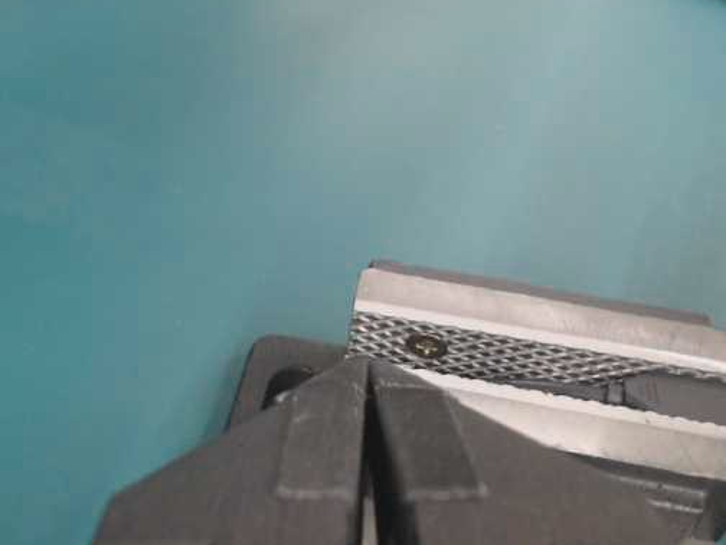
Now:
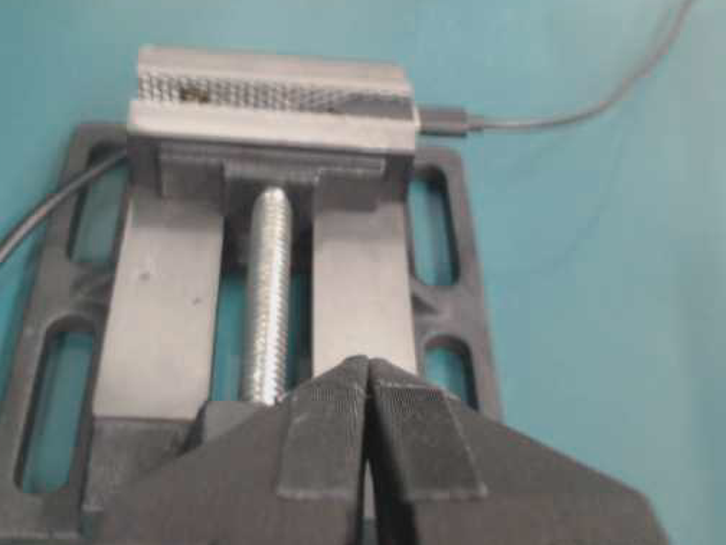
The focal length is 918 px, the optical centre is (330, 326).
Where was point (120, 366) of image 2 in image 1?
out of view
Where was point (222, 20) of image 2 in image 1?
[446, 196]
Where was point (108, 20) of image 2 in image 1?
[307, 186]
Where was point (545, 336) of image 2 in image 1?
out of view
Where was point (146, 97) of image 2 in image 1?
[361, 341]
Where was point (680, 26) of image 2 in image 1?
out of view
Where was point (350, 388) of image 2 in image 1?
on the gripper
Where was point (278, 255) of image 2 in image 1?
out of view
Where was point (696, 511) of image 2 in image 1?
out of view
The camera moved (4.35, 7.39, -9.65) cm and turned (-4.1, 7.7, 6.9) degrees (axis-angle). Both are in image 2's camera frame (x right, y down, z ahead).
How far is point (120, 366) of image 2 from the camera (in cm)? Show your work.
Same point in image 1: out of view, so can't triangulate
Depth ≈ 28.6 cm
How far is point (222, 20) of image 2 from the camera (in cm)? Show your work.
Same point in image 1: (446, 196)
Lens distortion: small
Without the rotation = (446, 196) rotated by (4.1, -7.7, -6.9) degrees = (302, 124)
Shift in y = 124 − 20 = 104 px
Pixels from centre = 124 − 326 = -202 px
Depth = (focal length × move down − pixels from centre × move ahead) / shift = (918 × 7.39 − (-202) × (-9.65)) / 104 = (6784.02 − 1949.3) / 104 = 4834.72 / 104 = 46.5 cm
